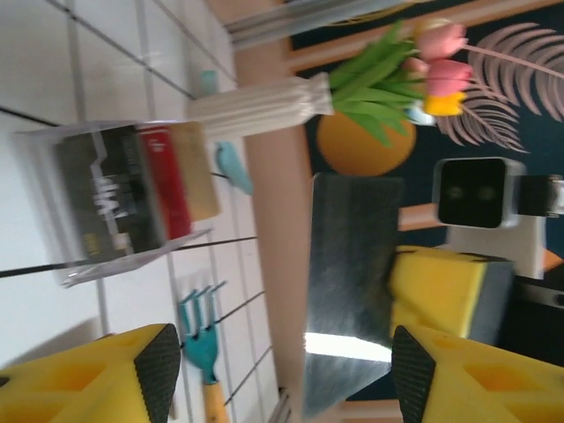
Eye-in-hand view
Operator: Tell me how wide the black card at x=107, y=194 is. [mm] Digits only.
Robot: 55
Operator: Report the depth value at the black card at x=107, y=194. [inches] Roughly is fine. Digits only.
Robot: 10
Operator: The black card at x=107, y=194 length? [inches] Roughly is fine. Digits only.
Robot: 3
